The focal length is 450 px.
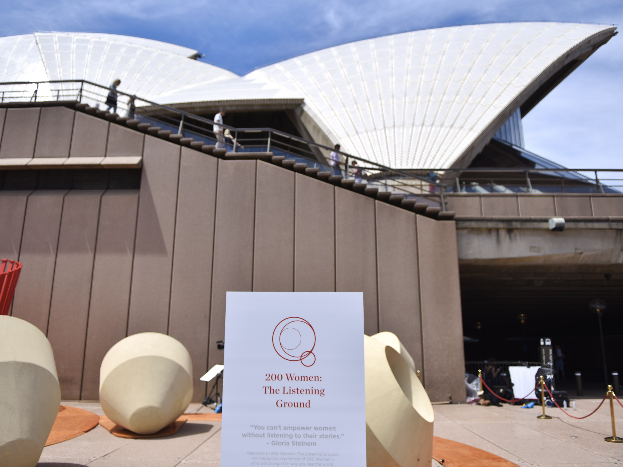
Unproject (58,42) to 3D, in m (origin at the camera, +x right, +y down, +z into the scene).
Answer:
(-19.03, -14.40, 33.31)

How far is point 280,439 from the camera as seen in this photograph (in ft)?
10.8

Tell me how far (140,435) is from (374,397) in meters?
4.53

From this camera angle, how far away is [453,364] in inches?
467

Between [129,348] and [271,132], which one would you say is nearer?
[129,348]

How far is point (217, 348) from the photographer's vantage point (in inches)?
449

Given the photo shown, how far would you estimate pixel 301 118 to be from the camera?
25.0 m

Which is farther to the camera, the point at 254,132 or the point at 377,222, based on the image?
the point at 254,132

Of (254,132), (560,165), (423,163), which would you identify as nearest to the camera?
(254,132)

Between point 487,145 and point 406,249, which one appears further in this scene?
point 487,145

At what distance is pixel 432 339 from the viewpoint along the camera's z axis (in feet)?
39.0

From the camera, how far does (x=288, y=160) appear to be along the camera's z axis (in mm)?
12642

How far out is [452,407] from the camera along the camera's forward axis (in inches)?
437

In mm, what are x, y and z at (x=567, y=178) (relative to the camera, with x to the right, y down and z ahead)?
(7897, -1700, 14146)

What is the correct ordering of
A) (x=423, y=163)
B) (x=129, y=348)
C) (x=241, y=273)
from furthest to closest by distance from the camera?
(x=423, y=163)
(x=241, y=273)
(x=129, y=348)

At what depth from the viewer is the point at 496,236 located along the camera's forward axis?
13.2m

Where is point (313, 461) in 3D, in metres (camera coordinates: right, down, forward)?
(0.02, 1.65, 3.25)

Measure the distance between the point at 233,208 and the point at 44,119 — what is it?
21.1 ft

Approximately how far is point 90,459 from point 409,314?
27.3 ft

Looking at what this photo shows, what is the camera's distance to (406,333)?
11831 mm

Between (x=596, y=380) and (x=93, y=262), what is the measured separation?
2130 centimetres

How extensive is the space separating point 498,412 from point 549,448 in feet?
11.9

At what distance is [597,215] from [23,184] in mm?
17201
